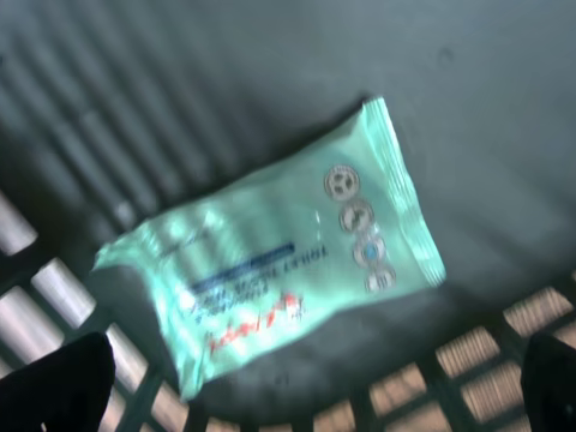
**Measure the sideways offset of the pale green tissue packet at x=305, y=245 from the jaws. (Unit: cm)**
0.2 cm to the left

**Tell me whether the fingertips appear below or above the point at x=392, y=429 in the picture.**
above

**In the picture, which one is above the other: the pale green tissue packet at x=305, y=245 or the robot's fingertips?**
the pale green tissue packet at x=305, y=245

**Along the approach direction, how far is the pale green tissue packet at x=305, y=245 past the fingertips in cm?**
6.9 cm

